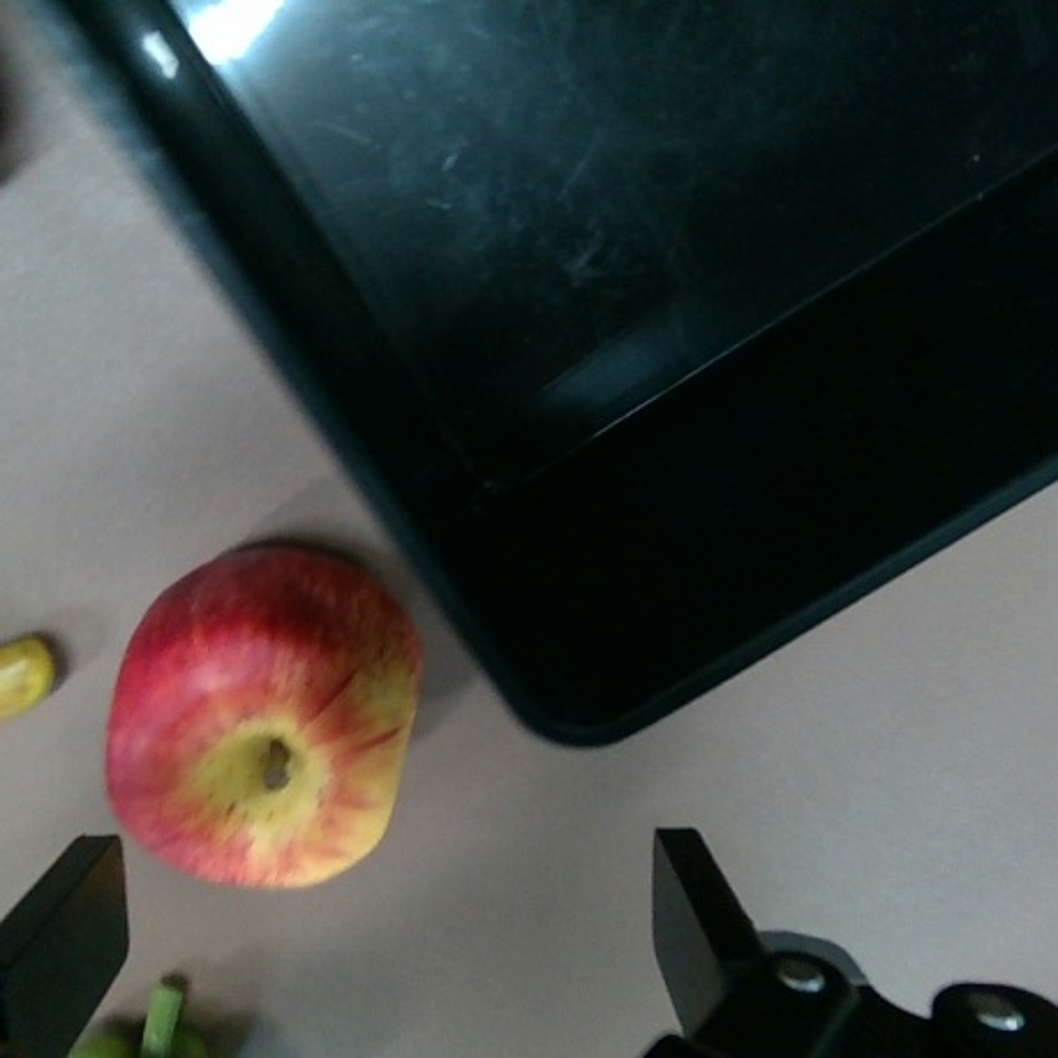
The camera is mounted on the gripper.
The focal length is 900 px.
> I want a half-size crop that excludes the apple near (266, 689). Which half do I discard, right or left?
left
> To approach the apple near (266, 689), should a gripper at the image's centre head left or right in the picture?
left
